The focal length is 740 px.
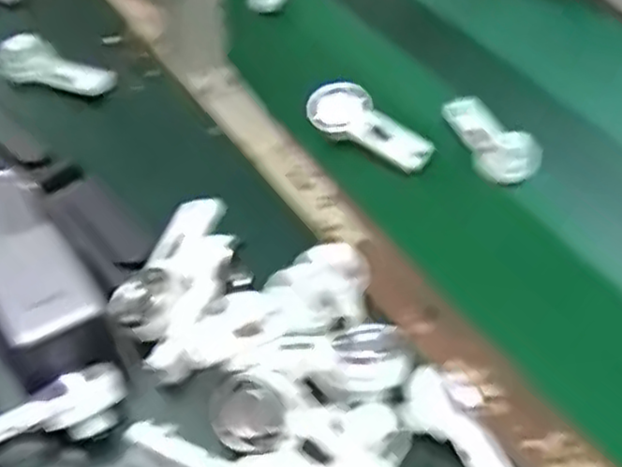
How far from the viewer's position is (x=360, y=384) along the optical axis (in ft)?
1.176

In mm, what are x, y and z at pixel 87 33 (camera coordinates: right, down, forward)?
(-184, -165, 612)

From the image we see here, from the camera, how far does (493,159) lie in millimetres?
551

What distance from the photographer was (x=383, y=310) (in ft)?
1.450

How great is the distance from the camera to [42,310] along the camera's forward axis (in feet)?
1.255

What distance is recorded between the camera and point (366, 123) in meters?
0.554

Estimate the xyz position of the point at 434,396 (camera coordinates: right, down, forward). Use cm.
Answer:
(6.4, 8.4, 38.1)

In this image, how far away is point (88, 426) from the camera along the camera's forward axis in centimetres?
36.9

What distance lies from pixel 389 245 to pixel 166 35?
0.864 feet

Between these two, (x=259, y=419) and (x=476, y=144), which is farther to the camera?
(x=476, y=144)

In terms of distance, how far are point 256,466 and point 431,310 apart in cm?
16.1

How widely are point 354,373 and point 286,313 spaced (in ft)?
0.199

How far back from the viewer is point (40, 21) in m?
0.590

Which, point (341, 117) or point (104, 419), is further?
point (341, 117)

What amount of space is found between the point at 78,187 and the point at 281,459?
232 millimetres

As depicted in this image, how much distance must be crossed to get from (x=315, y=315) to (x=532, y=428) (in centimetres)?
13.7

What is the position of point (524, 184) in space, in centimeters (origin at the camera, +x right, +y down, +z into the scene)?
(16.1, -3.7, 55.0)

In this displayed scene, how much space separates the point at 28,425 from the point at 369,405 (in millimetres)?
168

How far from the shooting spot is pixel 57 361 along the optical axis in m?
0.384

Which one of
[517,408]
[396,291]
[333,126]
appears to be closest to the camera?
[517,408]

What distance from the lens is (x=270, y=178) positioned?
538 millimetres

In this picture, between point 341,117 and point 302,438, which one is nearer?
point 302,438

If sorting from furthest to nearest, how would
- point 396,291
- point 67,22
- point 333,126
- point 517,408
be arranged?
1. point 67,22
2. point 333,126
3. point 396,291
4. point 517,408
